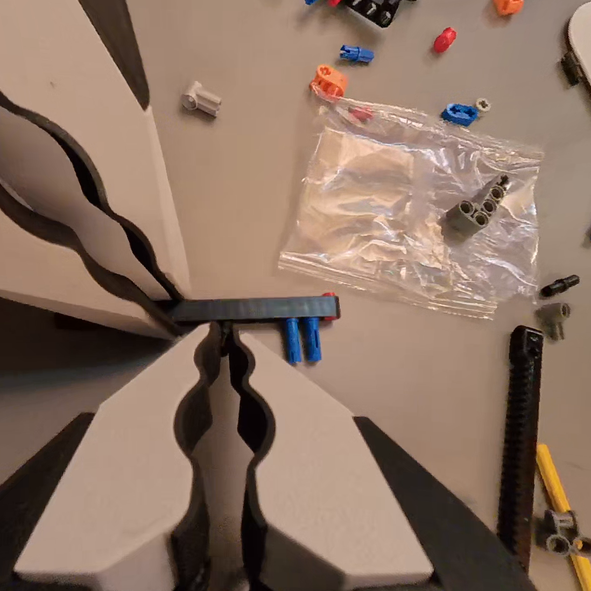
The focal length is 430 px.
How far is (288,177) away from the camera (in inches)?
7.74

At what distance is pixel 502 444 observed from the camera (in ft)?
0.57

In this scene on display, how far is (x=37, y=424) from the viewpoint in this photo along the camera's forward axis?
0.13m

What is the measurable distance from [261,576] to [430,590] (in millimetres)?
28

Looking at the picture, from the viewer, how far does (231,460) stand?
142mm

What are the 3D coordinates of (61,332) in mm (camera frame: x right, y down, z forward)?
(-83, 13, 142)

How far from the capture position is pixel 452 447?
168 millimetres

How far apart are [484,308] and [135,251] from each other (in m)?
0.14

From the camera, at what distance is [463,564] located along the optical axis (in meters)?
0.06

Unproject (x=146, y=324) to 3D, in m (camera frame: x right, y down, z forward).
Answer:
(-0.049, 0.010, 0.135)

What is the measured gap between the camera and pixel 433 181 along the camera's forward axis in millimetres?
216

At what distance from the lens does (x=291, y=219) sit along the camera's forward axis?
18.9cm

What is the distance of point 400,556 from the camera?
0.208ft

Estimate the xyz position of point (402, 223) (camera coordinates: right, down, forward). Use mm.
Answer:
(43, -28, 202)
